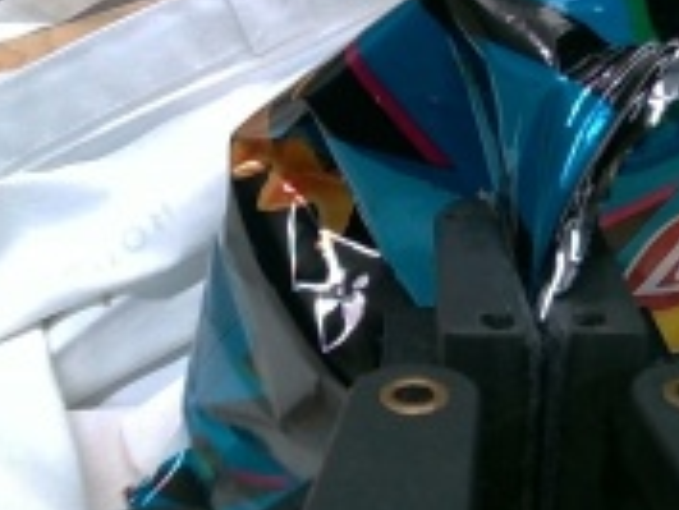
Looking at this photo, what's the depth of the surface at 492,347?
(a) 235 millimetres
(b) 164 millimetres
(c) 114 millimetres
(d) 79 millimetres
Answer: (d) 79 millimetres
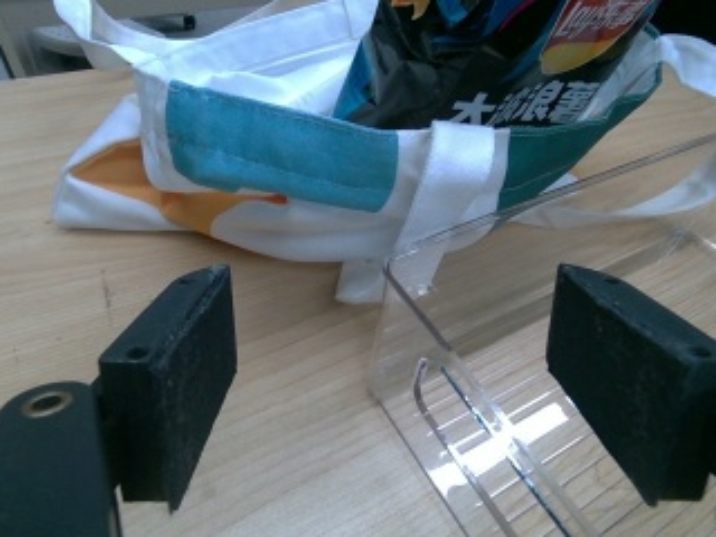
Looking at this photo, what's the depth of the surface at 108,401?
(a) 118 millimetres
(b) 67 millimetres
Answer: (b) 67 millimetres
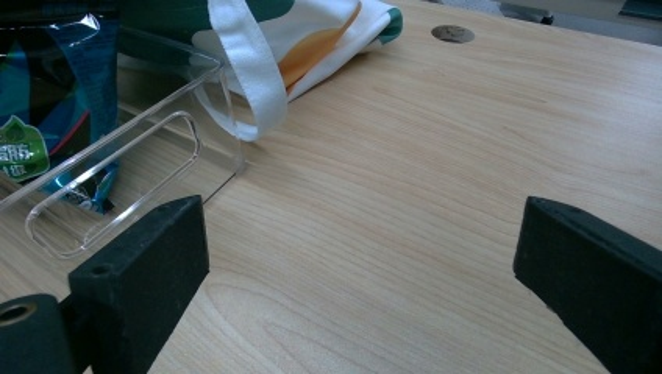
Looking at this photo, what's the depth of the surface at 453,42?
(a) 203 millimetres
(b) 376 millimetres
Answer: (b) 376 millimetres
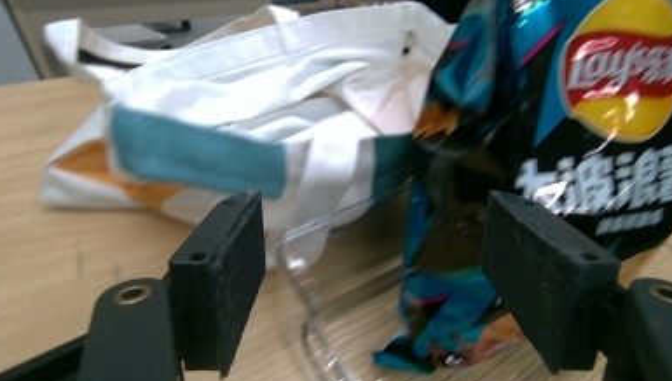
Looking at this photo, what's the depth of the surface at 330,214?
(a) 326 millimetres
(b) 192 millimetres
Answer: (b) 192 millimetres
